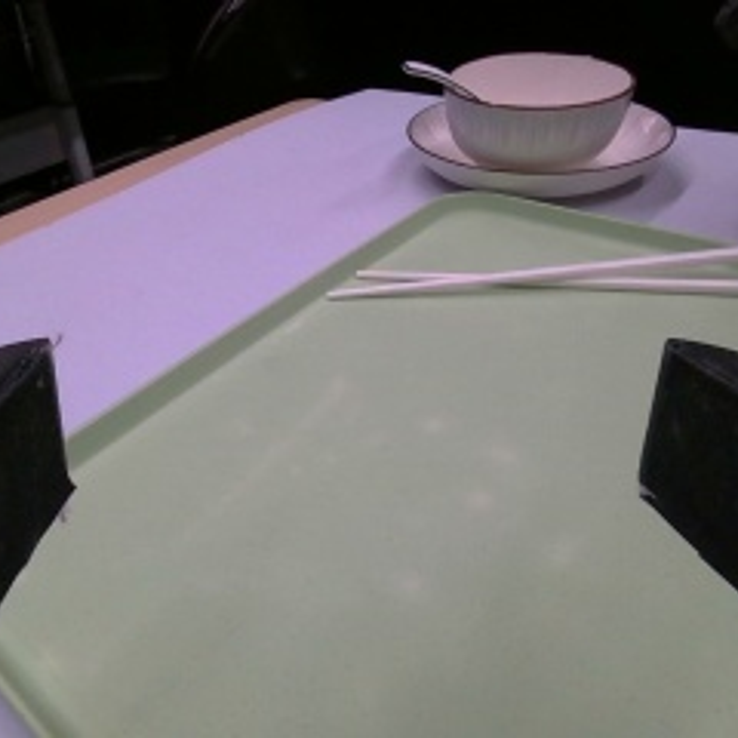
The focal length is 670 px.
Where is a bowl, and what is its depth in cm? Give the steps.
Location: (545, 115)
Edges: (447, 112), (625, 112)
Span in the image = 625 - 447 = 178 px
Actual span ≈ 10.6 cm
Distance from the camera = focal length · actual span / span in the image = 670 · 10.6 / 178 = 39.9 cm
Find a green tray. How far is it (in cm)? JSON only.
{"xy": [358, 551], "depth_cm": 22.7}
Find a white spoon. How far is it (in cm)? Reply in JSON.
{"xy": [444, 81], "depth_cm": 42.0}
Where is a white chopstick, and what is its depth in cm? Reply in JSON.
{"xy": [730, 253], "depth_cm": 35.0}
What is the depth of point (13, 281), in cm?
41.6
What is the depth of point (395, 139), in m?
0.58
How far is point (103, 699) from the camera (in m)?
0.19
